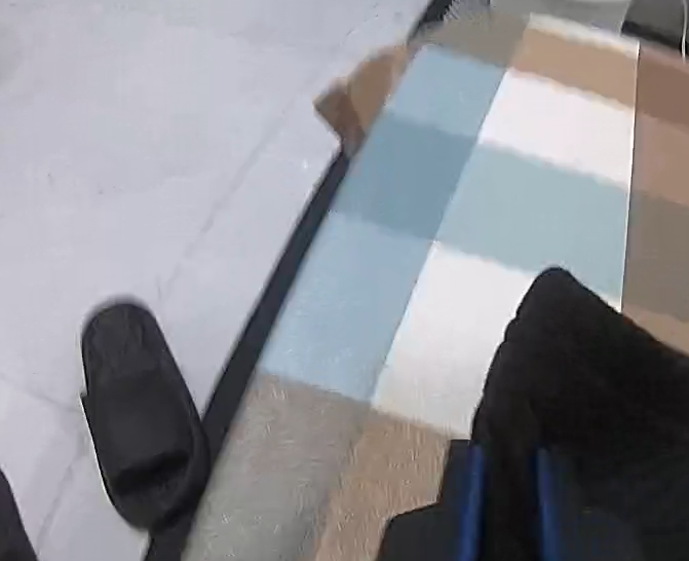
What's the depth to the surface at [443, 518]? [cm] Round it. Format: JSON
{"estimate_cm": 10}
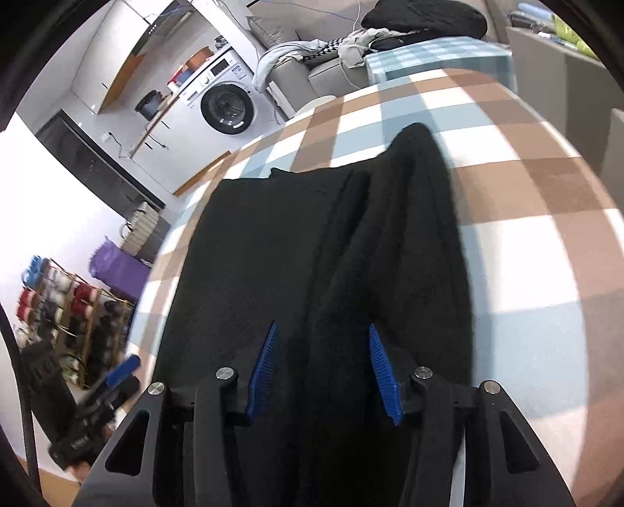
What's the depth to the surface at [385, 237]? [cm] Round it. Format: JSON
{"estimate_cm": 15}
